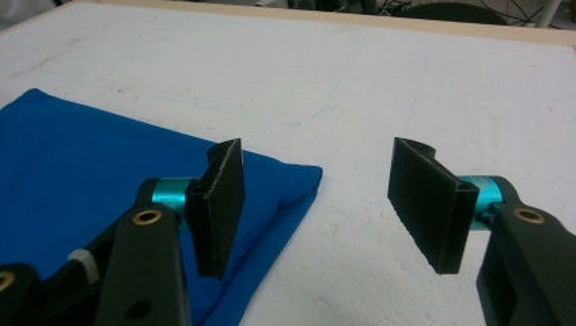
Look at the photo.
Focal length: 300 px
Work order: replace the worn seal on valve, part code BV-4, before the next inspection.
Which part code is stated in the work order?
The part code stated is BV-4.
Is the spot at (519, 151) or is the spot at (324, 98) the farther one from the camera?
The spot at (324, 98).
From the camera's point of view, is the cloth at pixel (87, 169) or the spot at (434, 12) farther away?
The spot at (434, 12).
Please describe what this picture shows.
The picture shows a black two-fingered gripper with shiny blue-green parts above a white surface, with a piece of blue fabric lying on the left.
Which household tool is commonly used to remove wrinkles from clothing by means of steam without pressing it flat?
A garment steamer
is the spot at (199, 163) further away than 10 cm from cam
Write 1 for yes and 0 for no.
1
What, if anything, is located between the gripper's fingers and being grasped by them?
Nothing is being grasped.
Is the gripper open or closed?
The gripper is open.
